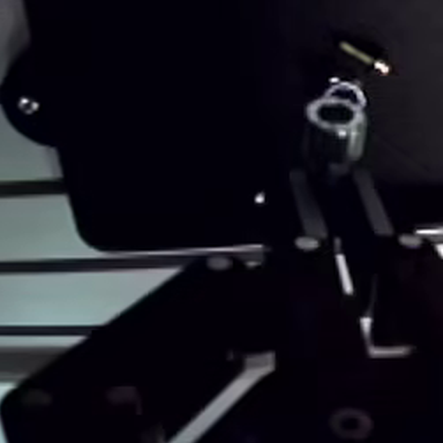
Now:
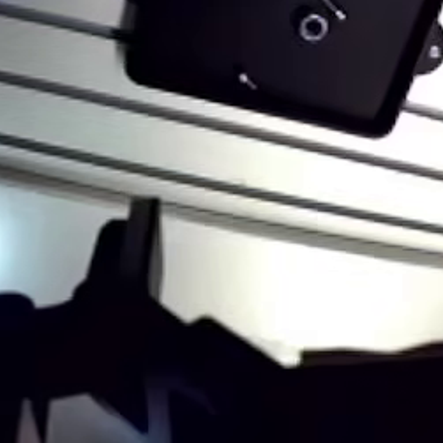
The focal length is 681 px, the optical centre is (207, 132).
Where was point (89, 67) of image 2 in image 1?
[45, 234]
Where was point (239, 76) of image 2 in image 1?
[252, 197]
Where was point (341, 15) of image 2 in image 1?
[383, 66]
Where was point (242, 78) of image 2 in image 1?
[258, 199]
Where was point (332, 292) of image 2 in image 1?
out of view
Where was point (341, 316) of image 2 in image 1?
out of view
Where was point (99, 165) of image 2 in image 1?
hidden
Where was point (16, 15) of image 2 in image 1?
out of view
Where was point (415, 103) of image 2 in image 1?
out of view
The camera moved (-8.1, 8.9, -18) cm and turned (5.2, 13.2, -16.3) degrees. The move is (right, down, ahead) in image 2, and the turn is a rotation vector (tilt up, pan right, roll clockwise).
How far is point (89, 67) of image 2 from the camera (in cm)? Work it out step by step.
Same point in image 1: (45, 234)
Lens distortion: too large to triangulate
Depth by eye ≈ 47.1 cm
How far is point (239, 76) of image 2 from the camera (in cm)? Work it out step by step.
Same point in image 1: (252, 197)
Lens distortion: small
Without the rotation = (252, 197) rotated by (-5.2, -13.2, 16.3) degrees = (66, 249)
Shift in x = 66 − 239 = -173 px
Pixels from centre = 66 − 207 = -141 px
Depth = (focal length × move right − pixels from centre × move ahead) / shift = (681 × (-8.1) − (-141) × (-18)) / (-173) = (-5516.1 − 2538) / (-173) = -8054.1 / (-173) = 46.6 cm
